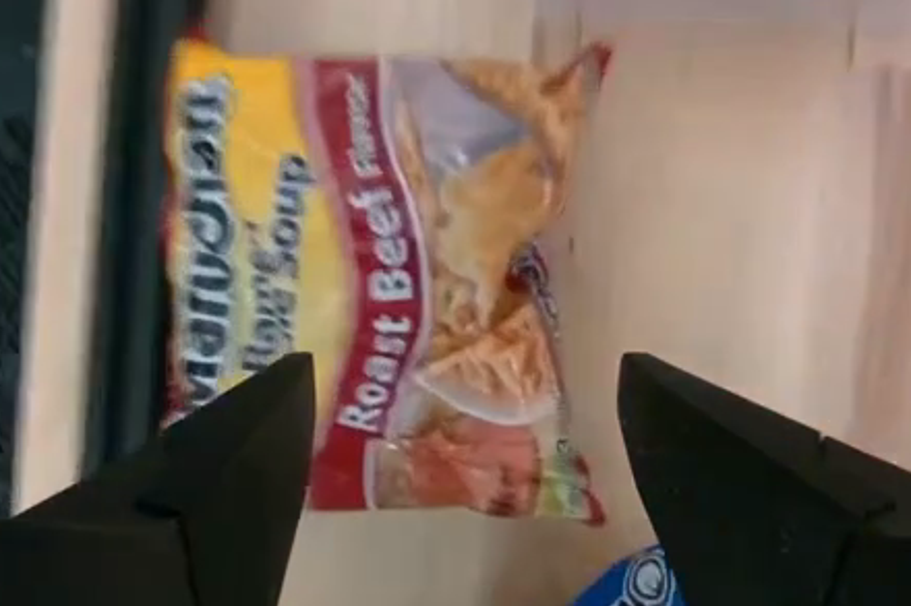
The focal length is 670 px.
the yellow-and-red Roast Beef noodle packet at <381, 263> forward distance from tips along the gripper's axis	5.2 cm.
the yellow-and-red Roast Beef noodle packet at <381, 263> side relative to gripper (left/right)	Left.
